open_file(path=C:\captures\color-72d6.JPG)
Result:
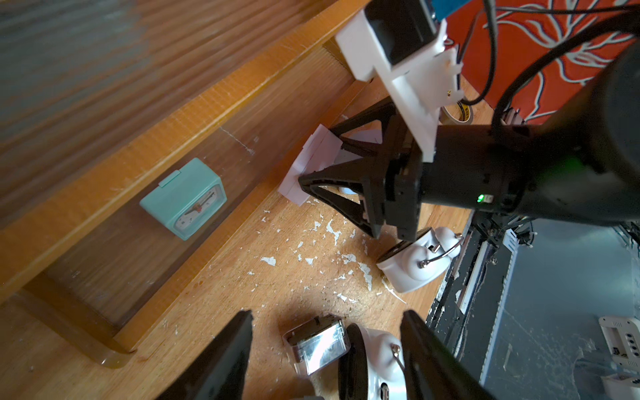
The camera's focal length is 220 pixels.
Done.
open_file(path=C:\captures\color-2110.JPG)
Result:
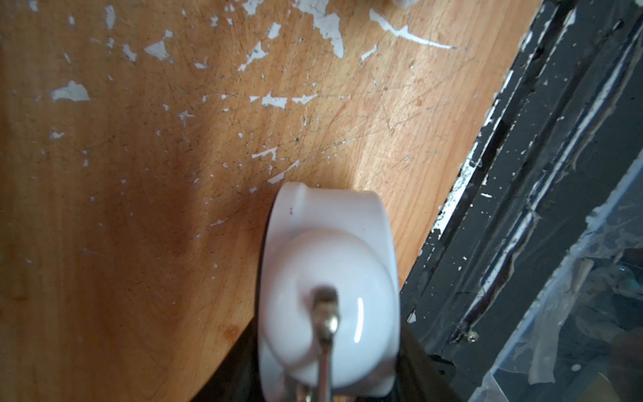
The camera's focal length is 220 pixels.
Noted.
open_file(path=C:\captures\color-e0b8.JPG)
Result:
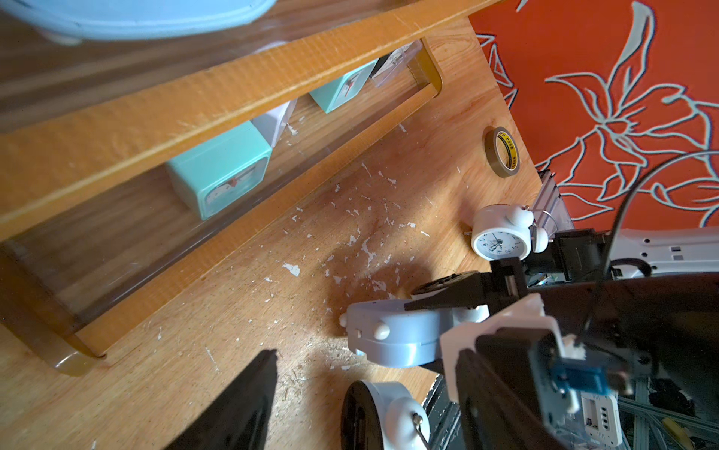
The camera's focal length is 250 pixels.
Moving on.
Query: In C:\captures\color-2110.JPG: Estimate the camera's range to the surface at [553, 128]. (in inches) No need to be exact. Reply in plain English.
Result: Seen from the camera, the surface at [553, 128] lies at a depth of 6 inches.
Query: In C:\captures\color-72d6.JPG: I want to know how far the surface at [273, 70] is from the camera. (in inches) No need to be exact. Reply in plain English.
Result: The image puts the surface at [273, 70] at a depth of 7 inches.
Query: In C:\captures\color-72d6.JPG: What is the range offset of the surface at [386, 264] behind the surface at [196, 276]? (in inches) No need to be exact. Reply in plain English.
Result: How much farther the surface at [386, 264] is than the surface at [196, 276] from the camera: 2 inches.
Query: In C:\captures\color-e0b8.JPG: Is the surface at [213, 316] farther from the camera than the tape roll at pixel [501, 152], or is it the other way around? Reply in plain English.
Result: Between the surface at [213, 316] and the tape roll at pixel [501, 152], the greater distance from the camera belongs to the tape roll at pixel [501, 152].
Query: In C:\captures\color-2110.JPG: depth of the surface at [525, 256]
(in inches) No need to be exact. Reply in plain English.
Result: From where the picture was taken, the surface at [525, 256] is about 7 inches away.
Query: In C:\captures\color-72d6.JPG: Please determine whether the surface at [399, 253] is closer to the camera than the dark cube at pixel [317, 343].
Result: no
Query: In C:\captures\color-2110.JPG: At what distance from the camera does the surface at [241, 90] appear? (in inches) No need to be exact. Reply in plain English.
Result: Along the camera's viewing axis, the surface at [241, 90] is 5 inches out.
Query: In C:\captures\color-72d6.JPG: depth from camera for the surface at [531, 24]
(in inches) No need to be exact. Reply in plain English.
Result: The estimated depth of the surface at [531, 24] from the camera is 20 inches.
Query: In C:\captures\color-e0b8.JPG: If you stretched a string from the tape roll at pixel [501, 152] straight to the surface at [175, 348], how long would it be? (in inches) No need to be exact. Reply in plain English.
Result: As the crow flies, the tape roll at pixel [501, 152] to the surface at [175, 348] is 24 inches.
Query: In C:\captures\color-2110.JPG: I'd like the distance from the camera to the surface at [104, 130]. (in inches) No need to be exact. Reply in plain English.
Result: The distance between the lens and the surface at [104, 130] is 5 inches.
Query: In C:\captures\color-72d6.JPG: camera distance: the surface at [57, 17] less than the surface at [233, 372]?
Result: no
